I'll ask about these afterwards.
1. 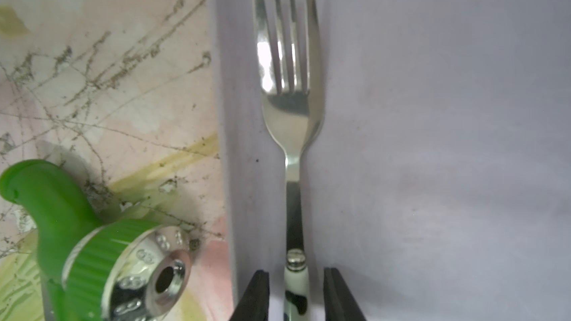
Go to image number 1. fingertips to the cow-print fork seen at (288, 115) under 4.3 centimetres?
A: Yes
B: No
B
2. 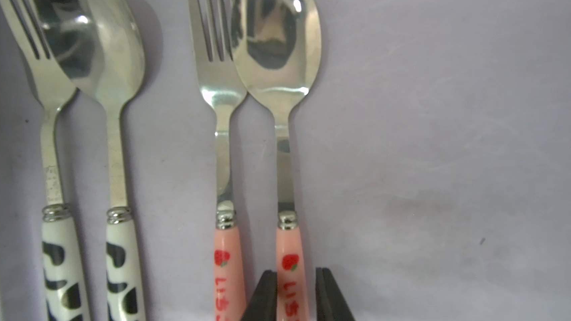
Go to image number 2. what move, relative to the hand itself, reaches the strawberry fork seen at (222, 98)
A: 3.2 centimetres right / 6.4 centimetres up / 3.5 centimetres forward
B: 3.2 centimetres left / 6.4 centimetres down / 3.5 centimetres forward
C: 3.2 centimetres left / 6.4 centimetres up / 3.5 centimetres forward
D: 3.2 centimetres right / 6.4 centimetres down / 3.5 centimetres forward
C
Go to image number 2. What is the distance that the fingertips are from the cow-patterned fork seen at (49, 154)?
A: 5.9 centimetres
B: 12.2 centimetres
B
